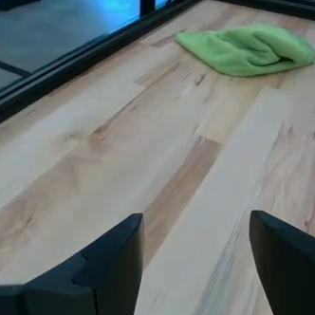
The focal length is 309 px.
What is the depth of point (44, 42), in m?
2.45
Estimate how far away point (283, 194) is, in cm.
28.1
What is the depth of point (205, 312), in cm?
20.3
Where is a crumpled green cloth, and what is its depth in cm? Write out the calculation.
Location: (248, 47)
Endpoints: (196, 56), (311, 44)
Size in pixels = sqrt((311 - 196)^2 + (56 - 44)^2) = 116 px
Real size: about 17.6 cm
Distance = focal length * real size / size in pixels = 309 * 17.6 / 116 = 46.9 cm
